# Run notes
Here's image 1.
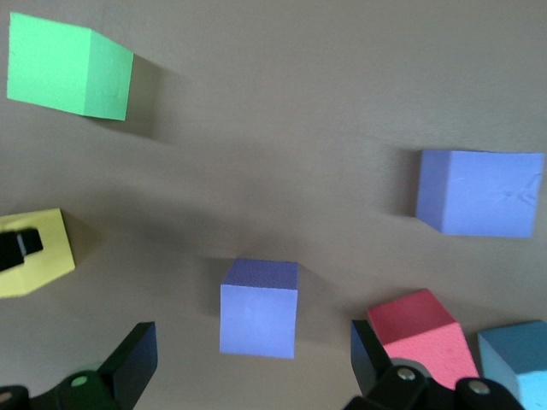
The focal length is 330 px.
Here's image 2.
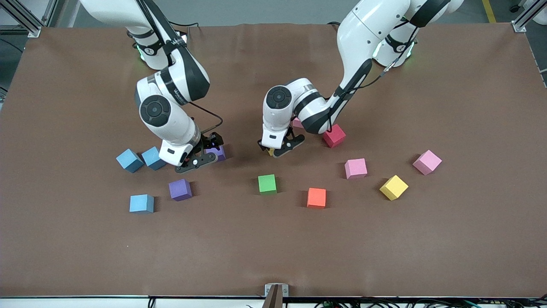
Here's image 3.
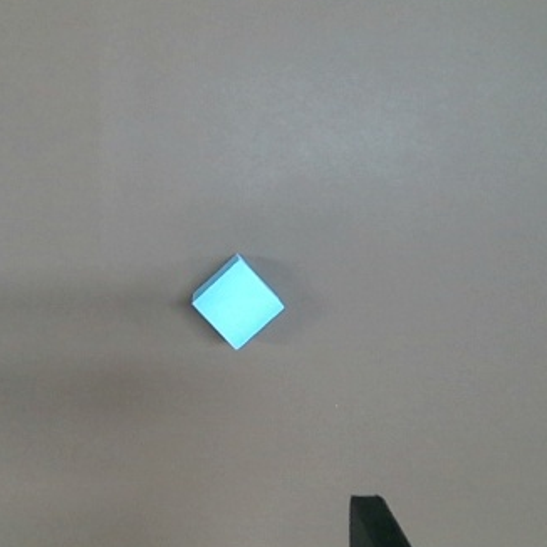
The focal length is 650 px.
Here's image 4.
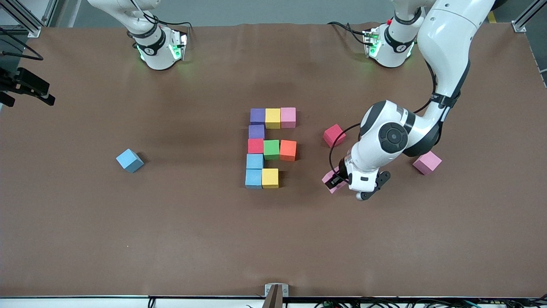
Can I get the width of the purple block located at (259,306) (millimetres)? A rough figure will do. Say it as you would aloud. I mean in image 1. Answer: Fifty-nine millimetres.
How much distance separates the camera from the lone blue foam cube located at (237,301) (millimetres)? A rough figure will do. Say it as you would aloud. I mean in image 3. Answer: Five hundred ninety-one millimetres.
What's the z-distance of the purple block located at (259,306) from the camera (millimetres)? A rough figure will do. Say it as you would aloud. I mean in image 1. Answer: Two hundred fifty-three millimetres.
